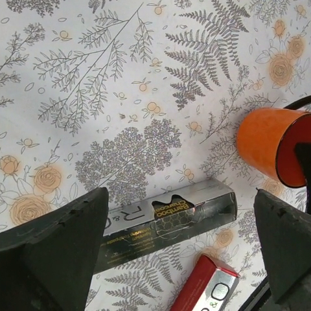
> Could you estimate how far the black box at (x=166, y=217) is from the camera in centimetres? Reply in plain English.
The black box at (x=166, y=217) lies at roughly 31.1 cm from the camera.
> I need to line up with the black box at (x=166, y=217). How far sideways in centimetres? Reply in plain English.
Laterally, the black box at (x=166, y=217) lies away from the gripper tips by 1.6 cm to the left.
